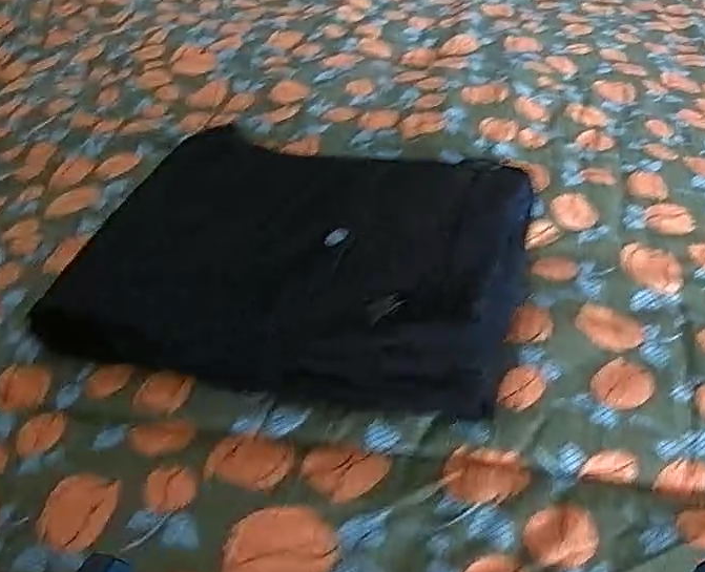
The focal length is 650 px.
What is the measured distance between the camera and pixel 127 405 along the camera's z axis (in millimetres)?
365

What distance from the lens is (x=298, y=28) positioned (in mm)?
797

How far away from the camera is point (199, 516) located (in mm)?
302

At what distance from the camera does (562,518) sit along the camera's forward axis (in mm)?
288

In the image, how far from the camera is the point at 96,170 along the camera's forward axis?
0.590m

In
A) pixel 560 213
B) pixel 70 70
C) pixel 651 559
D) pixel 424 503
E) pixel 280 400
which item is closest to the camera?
pixel 651 559

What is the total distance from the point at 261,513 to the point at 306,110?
16.88 inches

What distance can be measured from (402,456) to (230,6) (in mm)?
804

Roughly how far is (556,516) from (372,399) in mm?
117

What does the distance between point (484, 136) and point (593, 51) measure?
26.5 cm

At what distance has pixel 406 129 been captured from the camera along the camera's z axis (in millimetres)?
575

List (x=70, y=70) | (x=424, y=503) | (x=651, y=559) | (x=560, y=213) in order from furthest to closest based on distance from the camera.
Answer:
(x=70, y=70), (x=560, y=213), (x=424, y=503), (x=651, y=559)

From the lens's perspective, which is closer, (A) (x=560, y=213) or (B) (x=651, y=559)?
(B) (x=651, y=559)

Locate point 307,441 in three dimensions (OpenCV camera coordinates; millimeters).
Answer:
(-25, 83, 339)

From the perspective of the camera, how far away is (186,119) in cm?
64.7

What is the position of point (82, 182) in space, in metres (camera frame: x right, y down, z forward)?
(-0.259, -0.105, 0.579)

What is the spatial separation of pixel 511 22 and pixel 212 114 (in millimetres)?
399

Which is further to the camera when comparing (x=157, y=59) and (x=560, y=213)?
(x=157, y=59)

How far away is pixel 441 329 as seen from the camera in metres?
0.350

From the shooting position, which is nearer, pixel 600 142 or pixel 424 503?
pixel 424 503

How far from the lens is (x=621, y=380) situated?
1.147 feet

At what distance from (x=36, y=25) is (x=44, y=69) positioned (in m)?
0.199

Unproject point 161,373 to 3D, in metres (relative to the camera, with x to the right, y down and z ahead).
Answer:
(-0.118, 0.051, 0.383)
